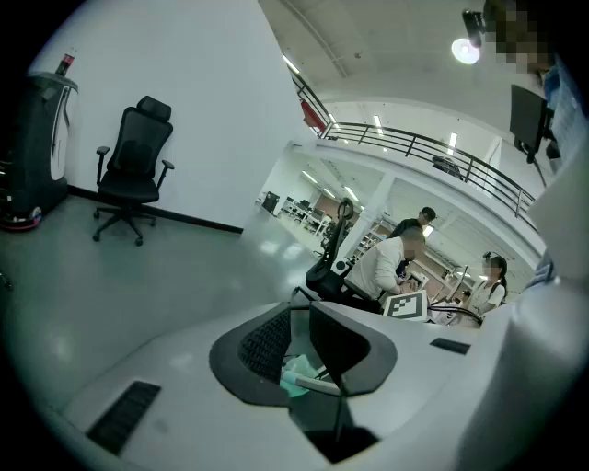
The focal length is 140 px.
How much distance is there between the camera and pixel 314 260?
10.648ft

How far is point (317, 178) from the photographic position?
18.484 feet

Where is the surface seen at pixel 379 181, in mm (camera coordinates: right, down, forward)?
(2155, -1418, 3216)

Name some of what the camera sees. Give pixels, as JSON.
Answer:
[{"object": "black office chair", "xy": [133, 165]}]

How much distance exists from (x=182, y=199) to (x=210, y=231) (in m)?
0.559

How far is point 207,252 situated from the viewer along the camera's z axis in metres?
1.351

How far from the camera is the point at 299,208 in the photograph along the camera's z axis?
577.5 centimetres

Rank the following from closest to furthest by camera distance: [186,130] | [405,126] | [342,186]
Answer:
[186,130]
[405,126]
[342,186]

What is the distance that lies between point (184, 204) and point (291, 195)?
461.1cm

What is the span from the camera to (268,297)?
130.8 centimetres

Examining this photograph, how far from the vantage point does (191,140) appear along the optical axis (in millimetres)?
1116

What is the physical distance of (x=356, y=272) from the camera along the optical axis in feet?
3.453

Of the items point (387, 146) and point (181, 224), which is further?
point (387, 146)

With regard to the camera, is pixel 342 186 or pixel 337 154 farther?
pixel 342 186

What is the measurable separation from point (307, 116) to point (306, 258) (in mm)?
3980

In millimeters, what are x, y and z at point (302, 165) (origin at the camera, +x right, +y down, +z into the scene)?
(187, -2773, 5118)

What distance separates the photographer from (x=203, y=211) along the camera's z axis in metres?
1.643

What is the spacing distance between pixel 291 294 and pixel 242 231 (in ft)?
4.284
